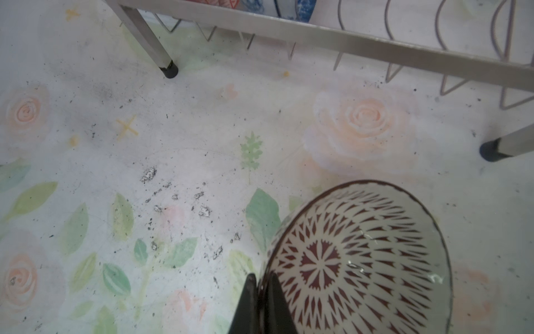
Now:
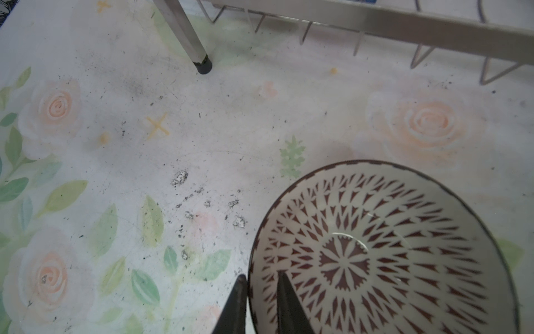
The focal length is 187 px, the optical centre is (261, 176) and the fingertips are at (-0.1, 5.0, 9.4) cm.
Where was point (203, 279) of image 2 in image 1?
[171, 266]
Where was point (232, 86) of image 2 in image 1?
[197, 89]
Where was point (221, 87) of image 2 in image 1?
[187, 89]
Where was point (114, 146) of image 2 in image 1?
[84, 148]
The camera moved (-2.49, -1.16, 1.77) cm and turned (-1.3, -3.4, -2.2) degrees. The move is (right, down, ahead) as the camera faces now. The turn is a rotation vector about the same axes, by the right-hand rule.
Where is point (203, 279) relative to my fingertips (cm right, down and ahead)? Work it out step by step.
Match in image 1: (171, 266)
Lens distortion: small
With the camera's turn undone = (171, 266) rotated by (1.3, 3.4, 2.2) degrees = (182, 255)
Parallax in y = 255 - 279 = -24 px
Pixels from centre = 255 - 176 = 79 px
Depth = (focal length × move down - pixels from centre × move ahead) / parallax = (187 × (-1.16) - 79 × 1.77) / (-24) = (-216.92 - 139.83) / (-24) = -356.75 / (-24) = 14.9 cm
Right of the camera ≈ -4.7 cm
Down from the camera ≈ 7.6 cm
Offset = (right, down, depth) - fingertips = (-4.7, 7.6, 14.9) - (-0.1, 5.0, 9.4) = (-4.6, 2.6, 5.5) cm
Between the fingers? no
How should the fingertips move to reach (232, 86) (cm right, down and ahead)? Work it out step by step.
Match in image 1: (197, 89)
Lens distortion: small
With the camera's turn undone = (197, 89) rotated by (1.3, 3.4, 2.2) degrees = (212, 83)
Parallax in x = 212 - 232 = -20 px
Pixels from centre = 212 - 261 = -49 px
Depth = (focal length × move right - pixels from centre × move ahead) / parallax = (187 × (-2.49) - (-49) × 1.77) / (-20) = (-465.63 - (-86.73)) / (-20) = -378.9 / (-20) = 18.9 cm
Right of the camera ≈ -2.9 cm
Down from the camera ≈ -8.5 cm
Offset = (right, down, depth) - fingertips = (-2.9, -8.5, 18.9) - (-0.1, 5.0, 9.4) = (-2.8, -13.5, 9.5) cm
Between the fingers? no
